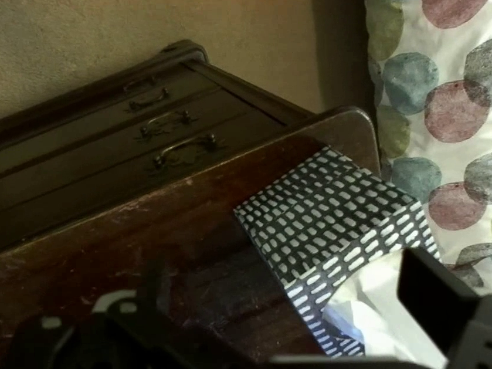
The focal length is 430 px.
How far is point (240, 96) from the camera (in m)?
0.617
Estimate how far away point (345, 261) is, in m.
0.301
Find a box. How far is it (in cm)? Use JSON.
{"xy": [325, 212], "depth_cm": 33.4}
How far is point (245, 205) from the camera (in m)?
0.412
